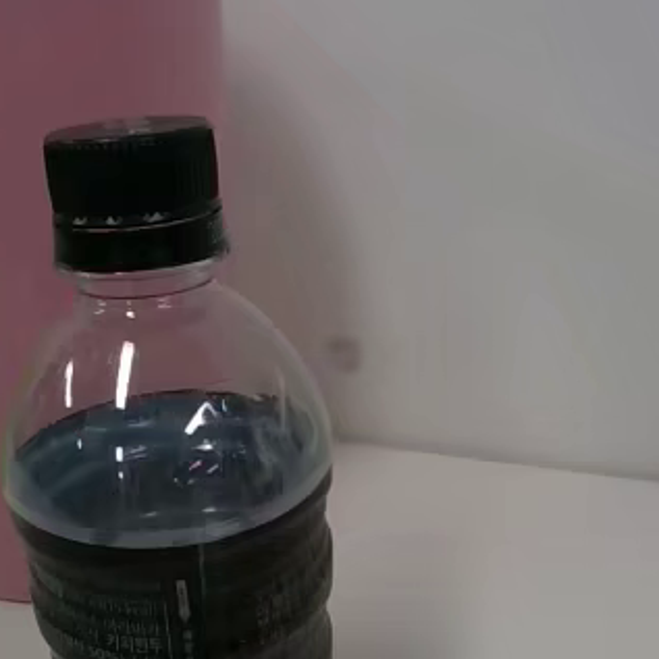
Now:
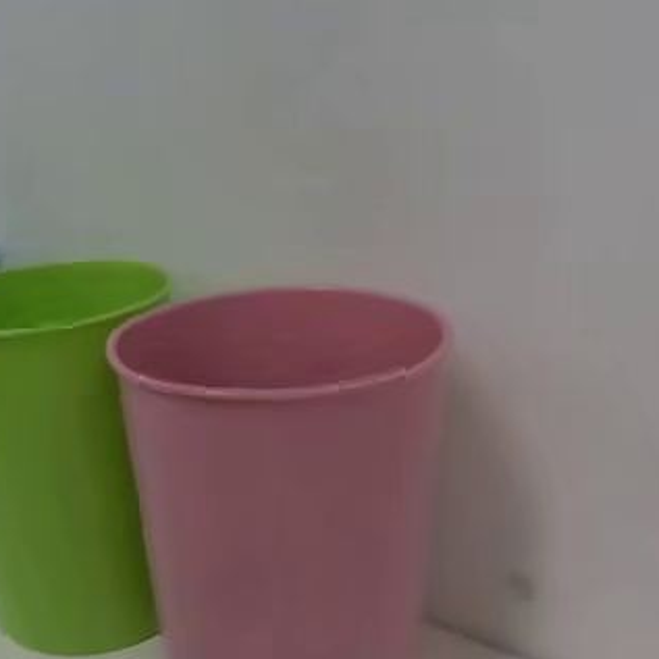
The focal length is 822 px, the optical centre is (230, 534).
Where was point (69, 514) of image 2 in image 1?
out of view
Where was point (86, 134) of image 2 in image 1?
out of view
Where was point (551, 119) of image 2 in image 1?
out of view
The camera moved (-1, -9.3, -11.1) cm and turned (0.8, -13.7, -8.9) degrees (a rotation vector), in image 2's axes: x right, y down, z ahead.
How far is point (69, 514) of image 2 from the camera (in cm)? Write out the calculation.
Match in image 1: out of view, so can't triangulate
Depth ≈ 47.9 cm
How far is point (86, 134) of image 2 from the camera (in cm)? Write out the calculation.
Match in image 1: out of view, so can't triangulate
Depth ≈ 54.3 cm
